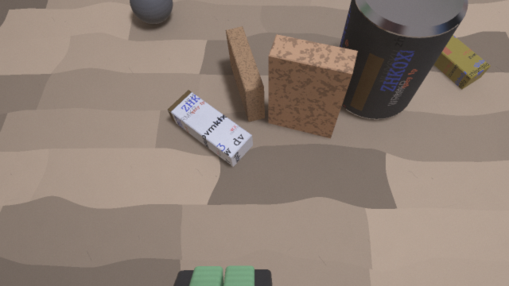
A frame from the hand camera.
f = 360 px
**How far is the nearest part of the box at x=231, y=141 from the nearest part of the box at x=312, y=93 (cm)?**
2.6

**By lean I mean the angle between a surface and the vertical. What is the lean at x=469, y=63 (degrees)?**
90

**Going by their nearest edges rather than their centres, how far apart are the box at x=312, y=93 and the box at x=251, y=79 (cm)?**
0.5

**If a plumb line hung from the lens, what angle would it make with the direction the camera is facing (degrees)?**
27

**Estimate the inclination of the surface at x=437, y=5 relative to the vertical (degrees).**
90

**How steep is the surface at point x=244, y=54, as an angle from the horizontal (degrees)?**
0

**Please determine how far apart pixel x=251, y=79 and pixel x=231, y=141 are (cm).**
5.2

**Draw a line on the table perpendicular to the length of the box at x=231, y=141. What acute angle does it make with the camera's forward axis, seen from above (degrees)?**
40

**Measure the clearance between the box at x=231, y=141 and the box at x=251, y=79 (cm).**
1.5

